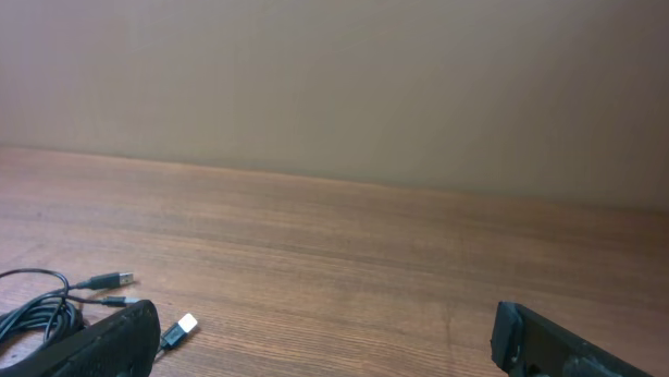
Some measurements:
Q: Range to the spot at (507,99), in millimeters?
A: It's roughly 560 mm from the lens.
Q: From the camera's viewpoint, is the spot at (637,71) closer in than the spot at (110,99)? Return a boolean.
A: true
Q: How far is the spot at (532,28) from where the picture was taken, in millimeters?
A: The spot at (532,28) sits about 515 mm away.
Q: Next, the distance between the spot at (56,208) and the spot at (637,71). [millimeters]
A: Straight line: 871 mm.
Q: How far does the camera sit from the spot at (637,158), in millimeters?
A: That's 566 mm.
